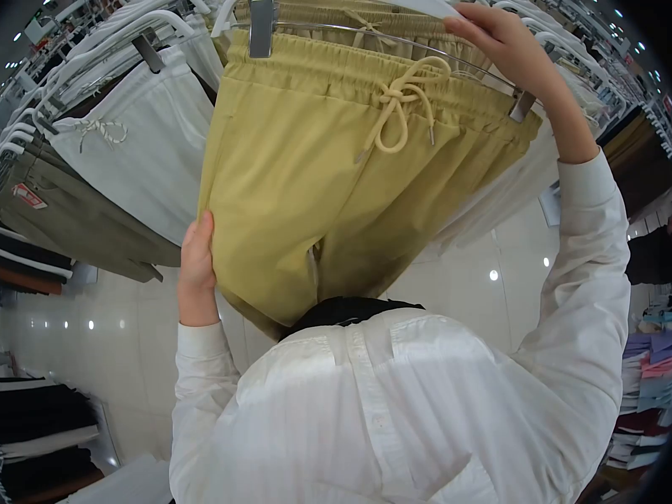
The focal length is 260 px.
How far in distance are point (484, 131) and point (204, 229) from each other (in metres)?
0.322

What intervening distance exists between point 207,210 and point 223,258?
0.189 ft

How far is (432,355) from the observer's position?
20.2 centimetres

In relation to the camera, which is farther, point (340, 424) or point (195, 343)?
point (195, 343)

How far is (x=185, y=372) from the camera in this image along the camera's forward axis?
29.1 centimetres

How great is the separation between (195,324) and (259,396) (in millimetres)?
155

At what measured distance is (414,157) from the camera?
0.893ft

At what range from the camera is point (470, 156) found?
259 mm

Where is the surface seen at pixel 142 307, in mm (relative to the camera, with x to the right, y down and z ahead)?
(-1291, 366, 1341)

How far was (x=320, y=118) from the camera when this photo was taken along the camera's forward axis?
21.2cm

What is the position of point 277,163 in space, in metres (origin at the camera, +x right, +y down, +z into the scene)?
(-0.053, -0.083, 0.228)

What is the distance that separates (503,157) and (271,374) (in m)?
0.354

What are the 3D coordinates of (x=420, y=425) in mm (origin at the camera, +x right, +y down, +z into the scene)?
(66, 127, 153)

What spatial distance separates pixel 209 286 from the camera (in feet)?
1.022

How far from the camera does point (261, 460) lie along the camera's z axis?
0.498 feet

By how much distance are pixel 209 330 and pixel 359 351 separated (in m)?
0.212

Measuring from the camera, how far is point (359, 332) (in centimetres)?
27.5

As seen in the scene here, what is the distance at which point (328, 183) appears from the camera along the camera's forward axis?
26.2cm

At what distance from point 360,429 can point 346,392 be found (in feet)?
0.122
